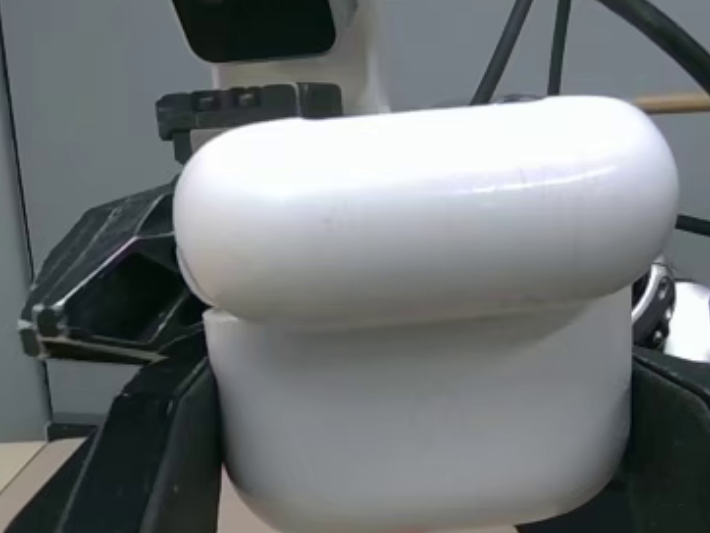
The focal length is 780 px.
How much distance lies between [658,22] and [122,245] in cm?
11.5

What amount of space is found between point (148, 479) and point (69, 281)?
0.163 feet

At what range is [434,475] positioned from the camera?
90 mm

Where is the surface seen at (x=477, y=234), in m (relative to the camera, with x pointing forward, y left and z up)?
(0.075, -0.012, 0.003)

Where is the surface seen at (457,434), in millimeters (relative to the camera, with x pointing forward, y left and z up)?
(89, -12, -20)

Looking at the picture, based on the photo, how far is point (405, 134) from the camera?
78mm

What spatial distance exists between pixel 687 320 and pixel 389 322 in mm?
280

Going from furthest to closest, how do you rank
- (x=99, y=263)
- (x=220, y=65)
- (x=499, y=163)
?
(x=220, y=65)
(x=99, y=263)
(x=499, y=163)

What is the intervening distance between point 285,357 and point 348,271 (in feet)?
0.055

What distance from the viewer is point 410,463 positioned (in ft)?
0.294

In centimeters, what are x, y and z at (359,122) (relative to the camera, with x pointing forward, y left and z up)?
(8.1, 0.0, 1.5)

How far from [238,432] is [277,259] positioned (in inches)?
1.04

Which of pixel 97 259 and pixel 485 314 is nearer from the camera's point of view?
pixel 485 314

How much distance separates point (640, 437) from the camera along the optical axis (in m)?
0.089

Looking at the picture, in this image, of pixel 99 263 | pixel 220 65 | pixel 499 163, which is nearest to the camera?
pixel 499 163

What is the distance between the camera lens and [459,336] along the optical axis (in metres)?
0.086

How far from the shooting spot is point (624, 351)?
8.8cm

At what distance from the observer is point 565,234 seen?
0.075m

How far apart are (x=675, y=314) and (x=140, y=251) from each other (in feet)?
0.864

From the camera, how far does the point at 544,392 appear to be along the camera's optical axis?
0.287 ft

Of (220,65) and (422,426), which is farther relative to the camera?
(220,65)

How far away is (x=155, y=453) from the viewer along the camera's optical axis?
7.1 cm
